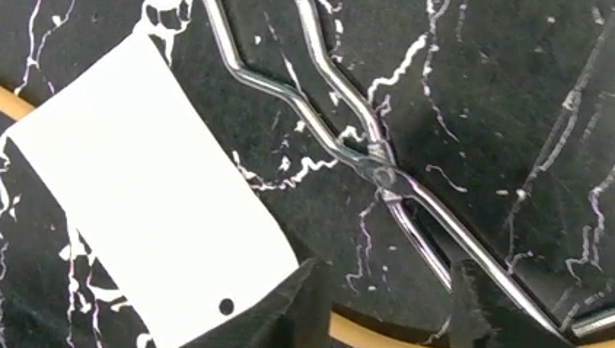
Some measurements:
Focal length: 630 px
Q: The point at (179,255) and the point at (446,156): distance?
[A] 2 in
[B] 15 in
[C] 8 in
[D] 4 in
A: [D]
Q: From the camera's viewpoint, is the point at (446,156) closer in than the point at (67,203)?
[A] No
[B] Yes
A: [B]
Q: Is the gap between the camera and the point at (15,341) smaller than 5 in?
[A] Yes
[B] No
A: [B]
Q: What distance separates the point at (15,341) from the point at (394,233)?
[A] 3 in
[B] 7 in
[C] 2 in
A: [B]
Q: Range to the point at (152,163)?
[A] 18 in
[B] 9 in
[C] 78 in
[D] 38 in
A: [B]
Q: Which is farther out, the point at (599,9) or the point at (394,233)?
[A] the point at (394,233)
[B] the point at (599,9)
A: [A]
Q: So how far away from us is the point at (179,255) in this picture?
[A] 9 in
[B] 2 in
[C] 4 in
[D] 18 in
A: [A]
